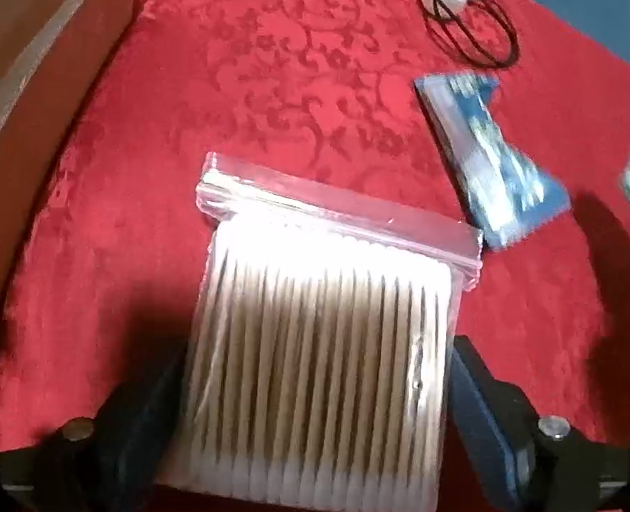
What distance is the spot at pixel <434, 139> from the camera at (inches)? 6.3in
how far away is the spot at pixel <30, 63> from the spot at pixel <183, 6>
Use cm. 8.6cm
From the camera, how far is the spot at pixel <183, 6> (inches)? 6.4in
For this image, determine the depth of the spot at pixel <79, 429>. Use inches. 2.9in
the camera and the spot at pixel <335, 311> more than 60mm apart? yes
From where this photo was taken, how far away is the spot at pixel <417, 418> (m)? 0.102m
